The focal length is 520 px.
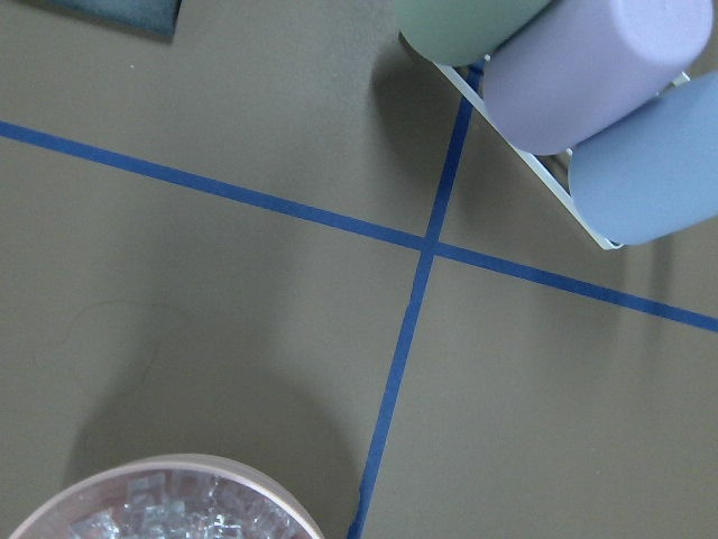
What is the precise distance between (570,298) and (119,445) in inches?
13.37

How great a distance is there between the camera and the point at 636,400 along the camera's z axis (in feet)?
1.273

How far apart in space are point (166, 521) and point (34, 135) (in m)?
0.275

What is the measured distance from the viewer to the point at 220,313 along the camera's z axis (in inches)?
14.45

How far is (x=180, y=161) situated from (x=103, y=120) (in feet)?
0.195

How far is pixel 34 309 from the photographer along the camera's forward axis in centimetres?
35.8

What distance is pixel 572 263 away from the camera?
386mm

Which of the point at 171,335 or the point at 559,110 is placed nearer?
the point at 559,110

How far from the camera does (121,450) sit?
36.0 cm

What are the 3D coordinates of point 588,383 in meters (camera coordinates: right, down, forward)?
(0.169, 0.086, 0.386)

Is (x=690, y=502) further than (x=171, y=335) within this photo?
Yes

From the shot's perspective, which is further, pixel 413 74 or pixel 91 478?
pixel 413 74

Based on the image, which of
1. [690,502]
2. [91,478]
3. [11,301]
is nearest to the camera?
[91,478]

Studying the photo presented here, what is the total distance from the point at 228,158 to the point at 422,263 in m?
0.158

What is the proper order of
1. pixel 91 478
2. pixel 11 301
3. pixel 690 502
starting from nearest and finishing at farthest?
pixel 91 478 < pixel 11 301 < pixel 690 502

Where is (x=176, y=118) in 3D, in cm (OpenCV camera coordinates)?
(-13.0, -10.6, 36.7)

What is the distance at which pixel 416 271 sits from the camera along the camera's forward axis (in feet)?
1.239

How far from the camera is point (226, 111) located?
1.213 ft

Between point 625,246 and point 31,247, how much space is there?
42.8cm

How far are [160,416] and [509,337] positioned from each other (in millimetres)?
255

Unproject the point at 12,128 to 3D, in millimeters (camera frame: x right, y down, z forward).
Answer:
(-242, -97, 359)

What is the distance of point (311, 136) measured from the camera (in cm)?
37.4

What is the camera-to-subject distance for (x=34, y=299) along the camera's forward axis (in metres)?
0.358
